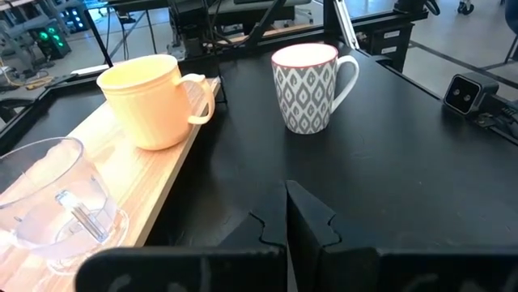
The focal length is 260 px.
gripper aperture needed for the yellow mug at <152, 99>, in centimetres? 10cm
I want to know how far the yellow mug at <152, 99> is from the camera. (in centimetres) 27cm
